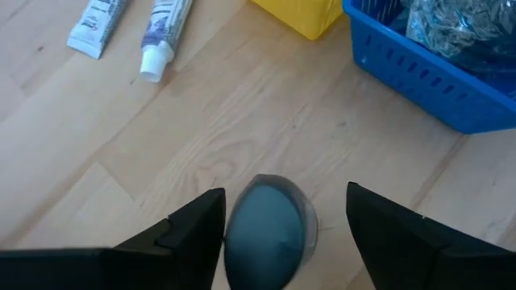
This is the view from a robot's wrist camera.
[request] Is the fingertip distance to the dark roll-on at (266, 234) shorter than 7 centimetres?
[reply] yes
